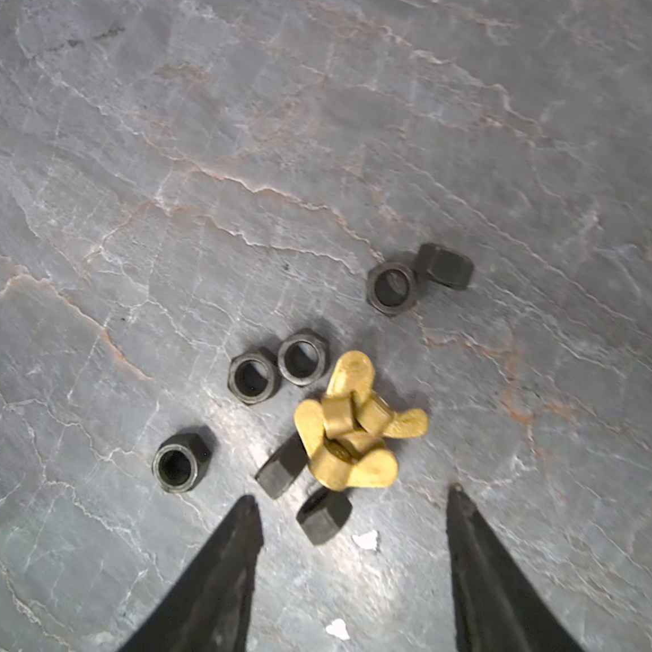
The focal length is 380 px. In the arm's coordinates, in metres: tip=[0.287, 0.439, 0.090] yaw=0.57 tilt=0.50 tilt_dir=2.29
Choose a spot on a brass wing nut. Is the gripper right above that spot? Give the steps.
Brass wing nut: at (344, 424)
Where the gripper would land: (368, 439)
Gap right in the picture ≈ -0.010 m
Gap up in the picture ≈ 0.007 m
Picture right, in the arm's axes = (cos(yaw), sin(yaw)) = (cos(0.57), sin(0.57)) = (0.842, 0.540)
Picture up, in the arm's axes = (-sin(yaw), cos(yaw)) = (-0.540, 0.842)
Move = gap right × picture right + gap up × picture up = -0.010 × (0.842, 0.540) + 0.007 × (-0.540, 0.842) = (-0.012, 0.000) m
Target = tip + move = (0.287, 0.439) + (-0.012, 0.000) = (0.275, 0.439) m
Distance to move = √((-0.012)² + 0.000²) = 0.012 m
Lined up (within 0.02 m)? 0.012 < 0.02, so yes
